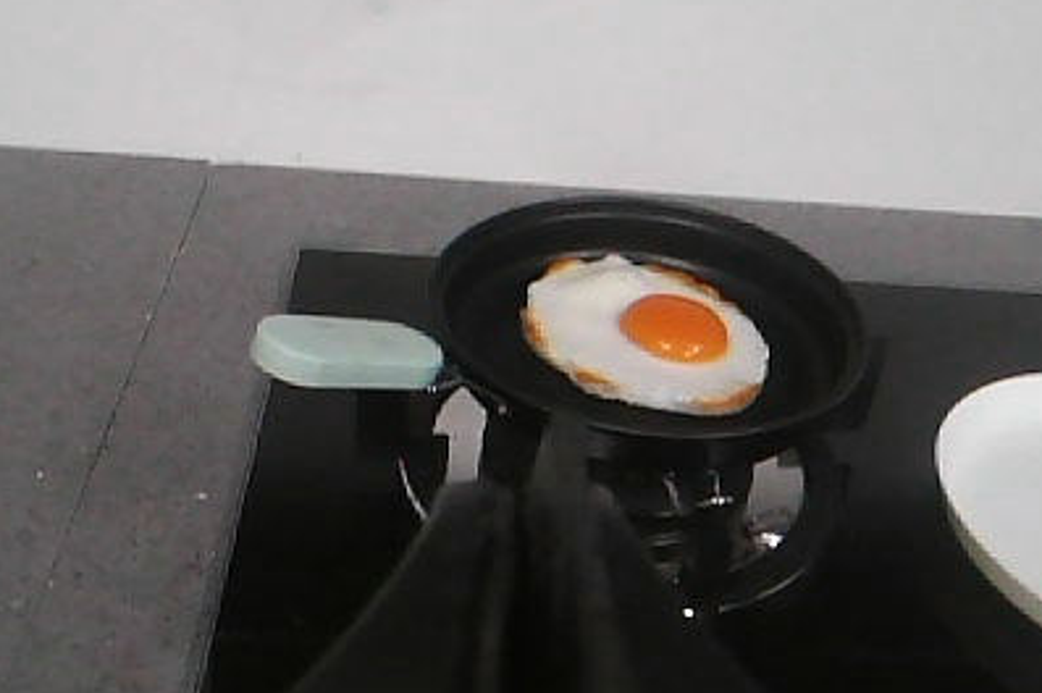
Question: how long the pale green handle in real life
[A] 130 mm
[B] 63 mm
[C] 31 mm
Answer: B

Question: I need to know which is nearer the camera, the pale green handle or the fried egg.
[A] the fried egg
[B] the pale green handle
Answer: B

